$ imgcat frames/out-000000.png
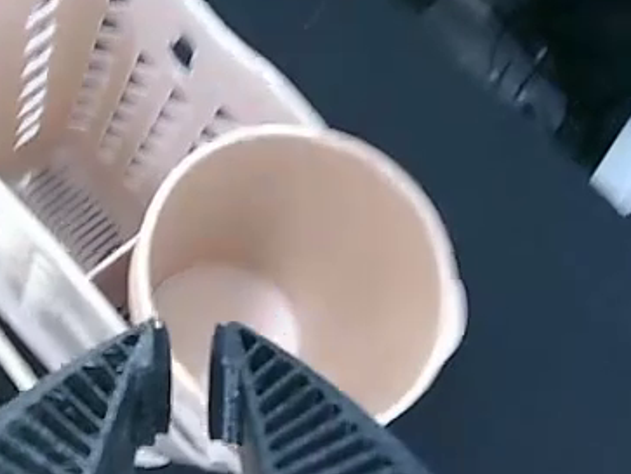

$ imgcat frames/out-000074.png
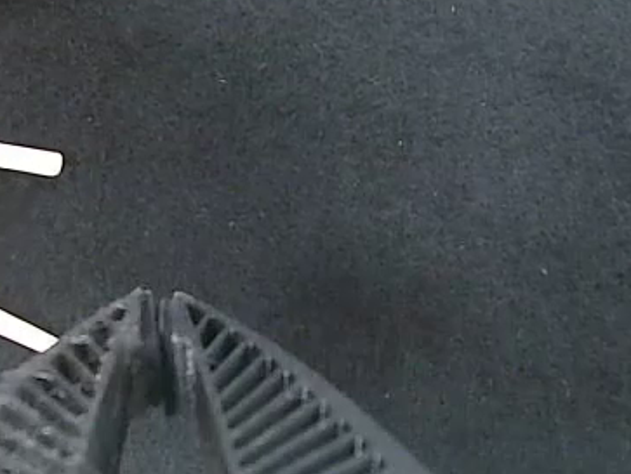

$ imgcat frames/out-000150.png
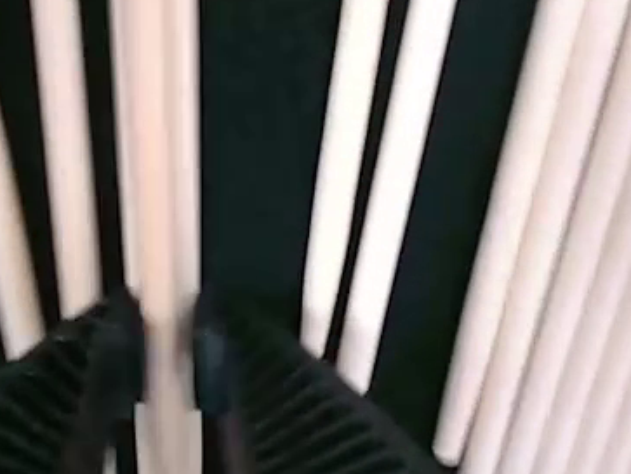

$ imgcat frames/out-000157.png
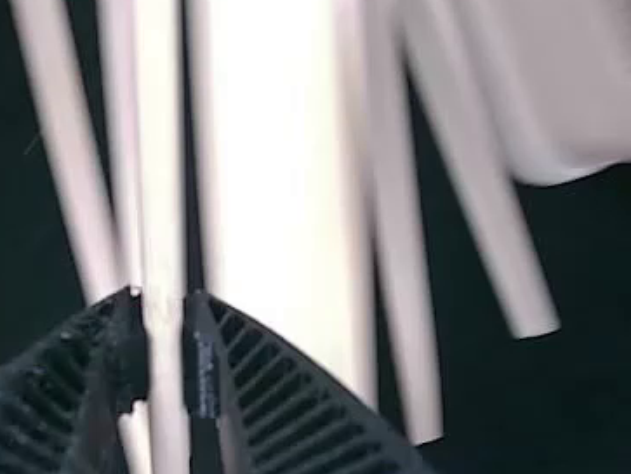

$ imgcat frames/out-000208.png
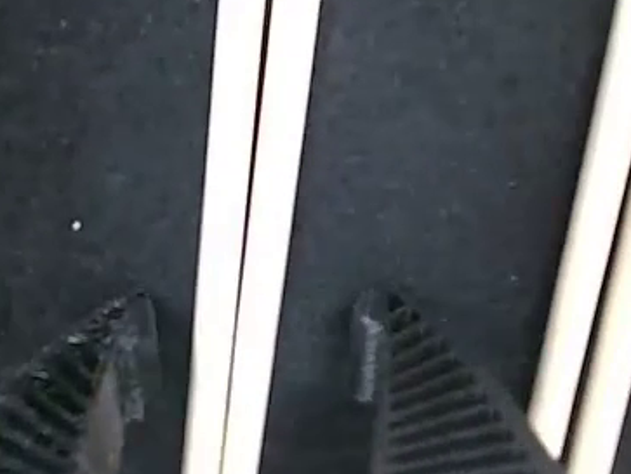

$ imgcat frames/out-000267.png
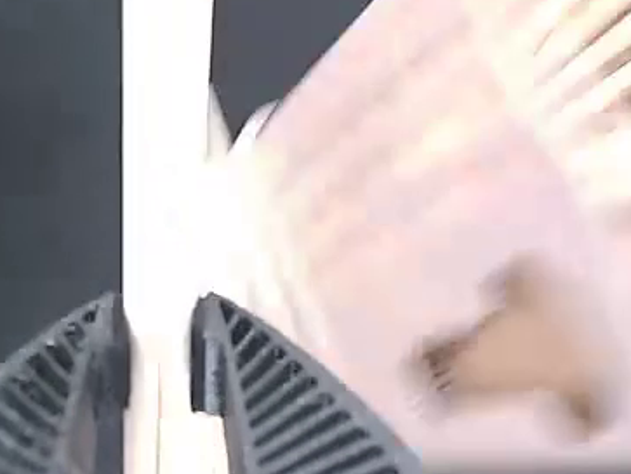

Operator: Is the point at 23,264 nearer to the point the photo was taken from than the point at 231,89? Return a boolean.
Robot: True
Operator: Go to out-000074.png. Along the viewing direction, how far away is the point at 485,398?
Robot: 0.188m.
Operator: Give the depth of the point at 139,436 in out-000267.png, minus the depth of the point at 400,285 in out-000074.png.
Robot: -0.062m.
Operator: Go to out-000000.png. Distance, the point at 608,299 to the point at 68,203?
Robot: 0.286m.
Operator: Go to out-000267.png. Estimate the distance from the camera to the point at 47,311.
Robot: 0.258m.
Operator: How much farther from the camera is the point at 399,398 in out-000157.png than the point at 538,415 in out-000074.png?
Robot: 0.040m.
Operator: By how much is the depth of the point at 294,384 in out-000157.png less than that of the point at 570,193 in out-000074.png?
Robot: 0.097m.
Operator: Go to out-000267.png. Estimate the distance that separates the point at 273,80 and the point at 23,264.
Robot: 0.123m.
